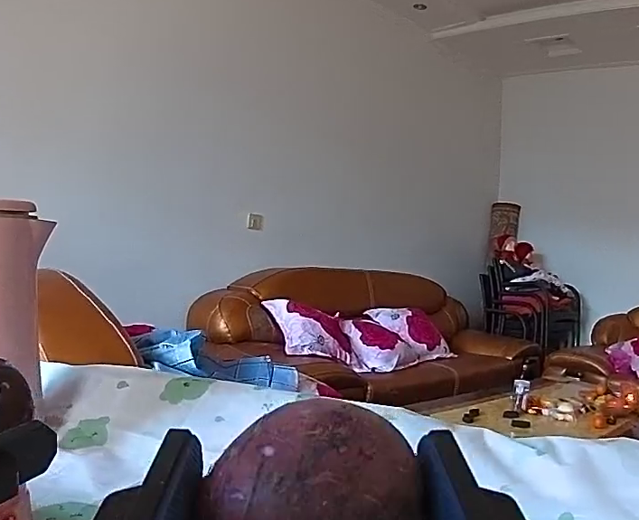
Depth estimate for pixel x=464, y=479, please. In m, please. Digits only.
0.092
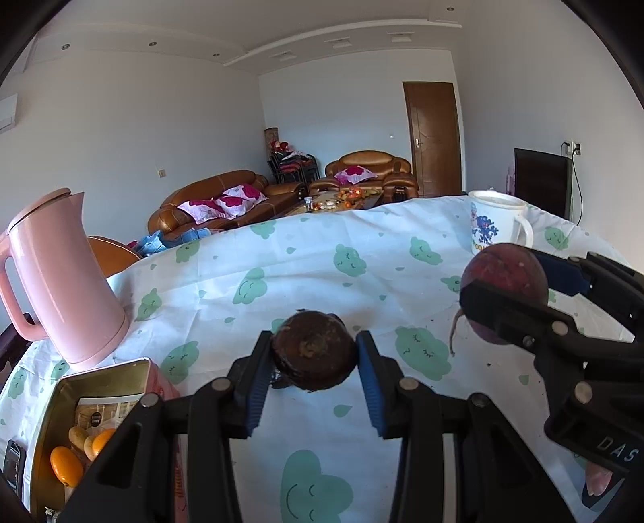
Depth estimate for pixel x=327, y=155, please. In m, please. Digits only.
3.972
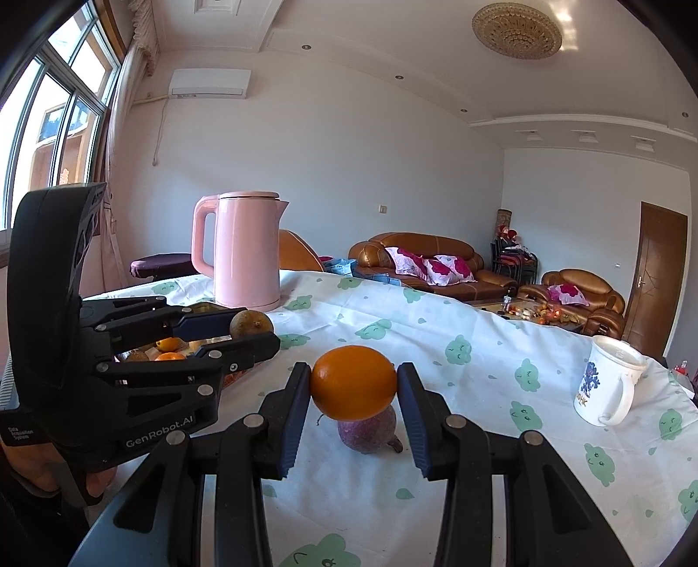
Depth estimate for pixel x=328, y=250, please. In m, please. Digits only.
2.829
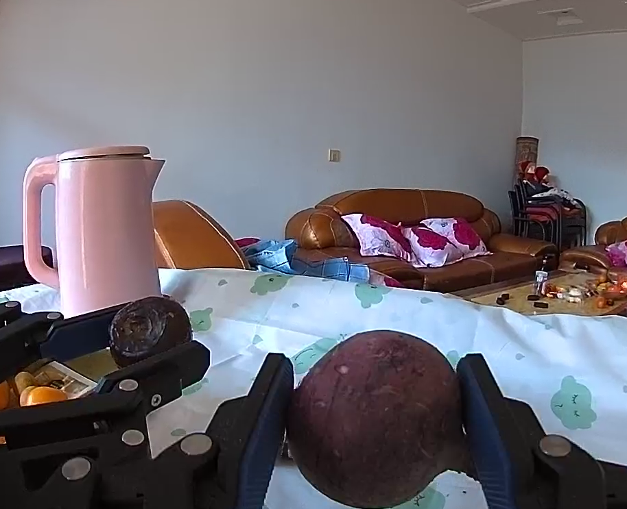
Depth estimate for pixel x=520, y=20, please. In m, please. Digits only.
3.510
